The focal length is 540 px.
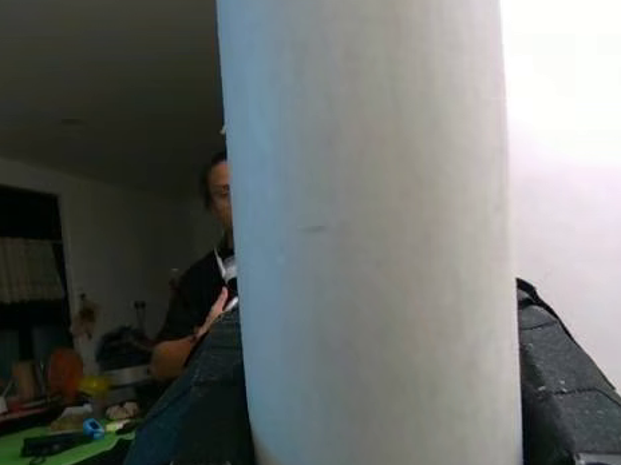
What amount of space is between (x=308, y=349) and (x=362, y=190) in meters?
0.02

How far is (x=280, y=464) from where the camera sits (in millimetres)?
61

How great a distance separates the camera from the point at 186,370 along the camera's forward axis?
7.3cm

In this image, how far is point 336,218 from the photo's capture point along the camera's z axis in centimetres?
5.5

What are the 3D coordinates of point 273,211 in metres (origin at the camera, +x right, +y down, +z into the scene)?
(-0.004, -0.002, 0.059)

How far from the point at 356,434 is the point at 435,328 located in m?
0.01

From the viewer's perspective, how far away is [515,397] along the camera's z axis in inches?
2.44

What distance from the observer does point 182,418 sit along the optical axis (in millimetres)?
65

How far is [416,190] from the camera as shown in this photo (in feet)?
0.18

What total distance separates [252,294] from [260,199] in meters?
0.01

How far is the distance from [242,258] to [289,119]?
0.02 metres

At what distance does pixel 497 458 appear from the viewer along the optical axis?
6.0cm

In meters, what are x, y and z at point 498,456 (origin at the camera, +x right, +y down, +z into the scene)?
(0.021, 0.026, 0.060)

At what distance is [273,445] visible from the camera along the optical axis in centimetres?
6.1

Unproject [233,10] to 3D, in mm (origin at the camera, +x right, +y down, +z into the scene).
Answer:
(-9, -25, 61)

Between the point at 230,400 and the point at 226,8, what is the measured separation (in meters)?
0.05

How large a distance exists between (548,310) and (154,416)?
59 millimetres

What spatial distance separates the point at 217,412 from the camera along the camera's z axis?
65 millimetres
